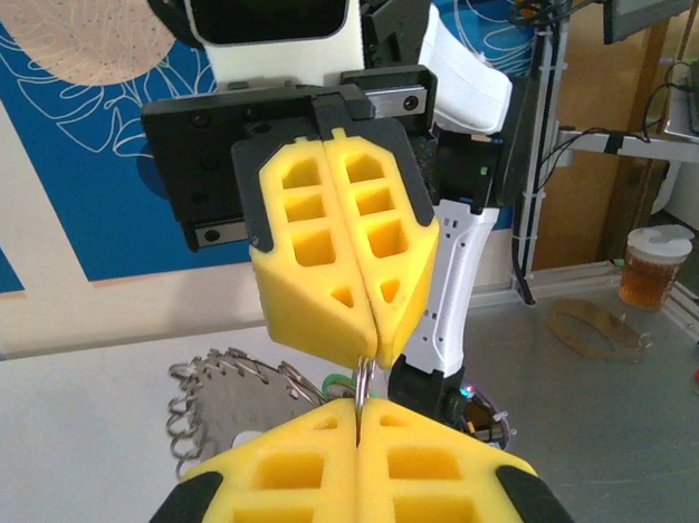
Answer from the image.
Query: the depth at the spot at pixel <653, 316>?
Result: Around 75.4 cm
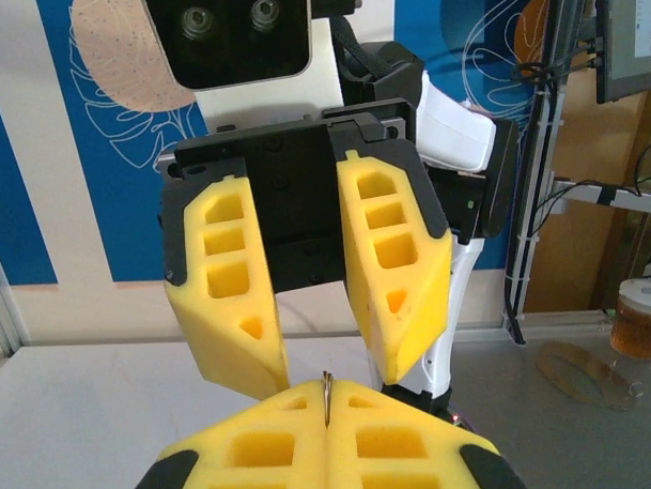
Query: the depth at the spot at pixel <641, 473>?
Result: Around 56.0 cm
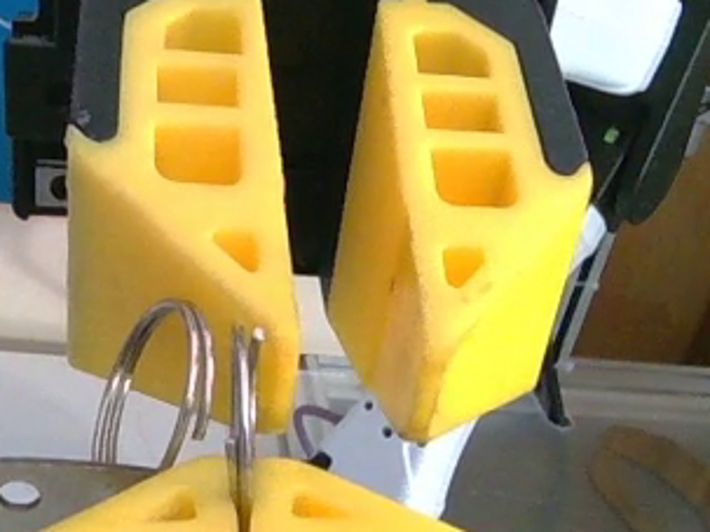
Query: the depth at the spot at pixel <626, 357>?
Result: Around 119.5 cm
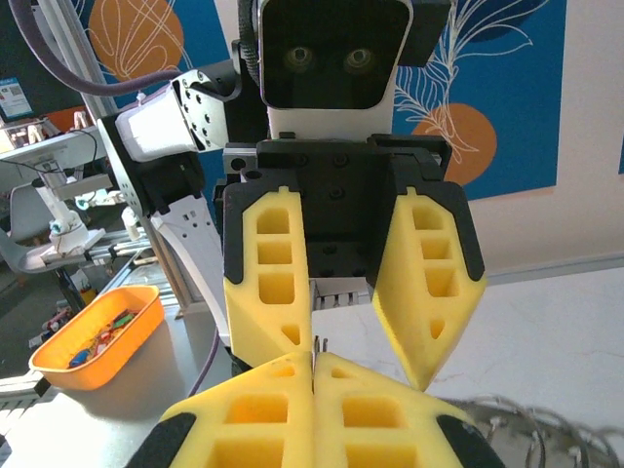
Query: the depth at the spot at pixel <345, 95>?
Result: Around 13.7 cm
